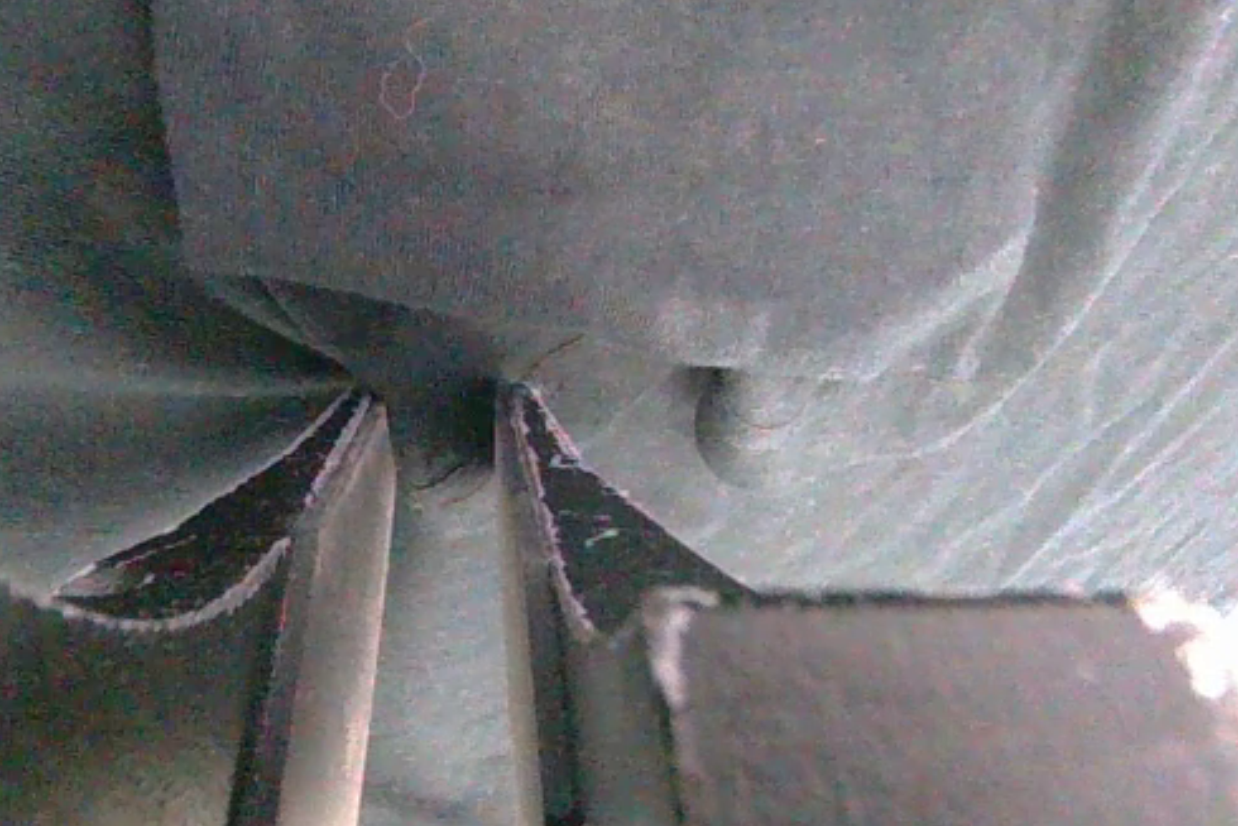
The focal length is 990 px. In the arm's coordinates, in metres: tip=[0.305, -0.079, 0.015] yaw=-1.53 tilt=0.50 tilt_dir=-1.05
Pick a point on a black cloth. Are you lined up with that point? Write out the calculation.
Black cloth: at (771, 66)
Spot straight below the gripper: (438, 388)
Gap right in the image ≈ 0.045 m
Gap up in the image ≈ 0.048 m
Image right, in the arm's axes = (cos(yaw), sin(yaw)) = (cos(-1.53), sin(-1.53)) = (0.041, -0.999)
Image up, in the arm's axes = (-sin(yaw), cos(yaw)) = (0.999, 0.041)
Move = gap right · image right + gap up · image up = 0.045 · (0.041, -0.999) + 0.048 · (0.999, 0.041) = (0.050, -0.043) m
Target = tip + move = (0.305, -0.079) + (0.050, -0.043) = (0.355, -0.122) m
Length of the move = √(0.050² + (-0.043)²) = 0.066 m
Lined up (within 0.02 m)? 0.066 ≥ 0.02, so no
